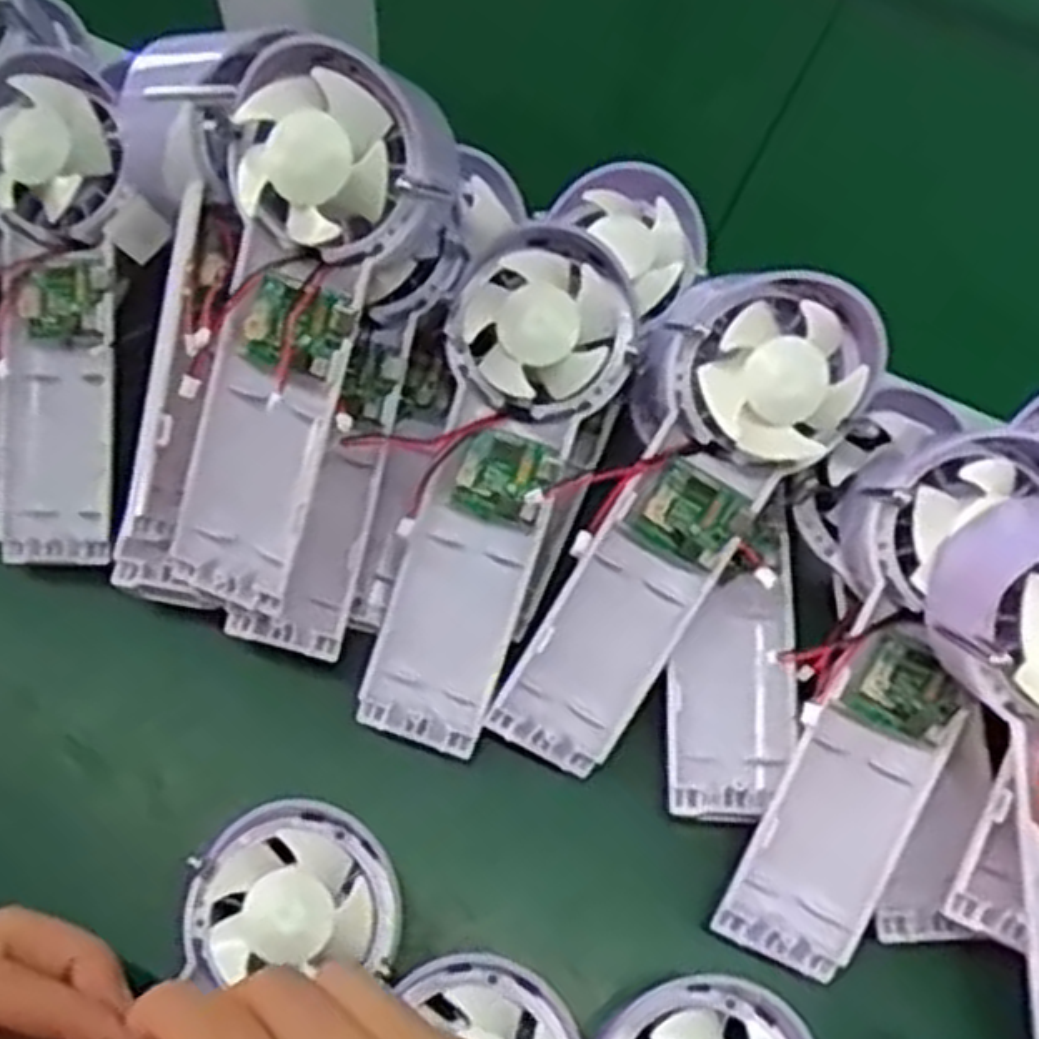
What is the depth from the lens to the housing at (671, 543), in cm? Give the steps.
Opposite edges: (827, 273), (492, 733)
True size parallel to the image plane ≈ 18.9 cm
Size in the image = √((827 - 492)² + (733 - 273)²) = 569 px
Focal length ≈ 1210 px
Depth = focal length × true size / size in the image = 1210 × 18.9 / 569 = 40.2 cm
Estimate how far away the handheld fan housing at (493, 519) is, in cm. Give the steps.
Opposite edges: (580, 231), (399, 739)
True size parallel to the image plane ≈ 18.2 cm
Size in the image = √((580 - 399)² + (739 - 231)²) = 539 px
Depth = focal length × true size / size in the image = 1210 × 18.2 / 539 = 40.9 cm
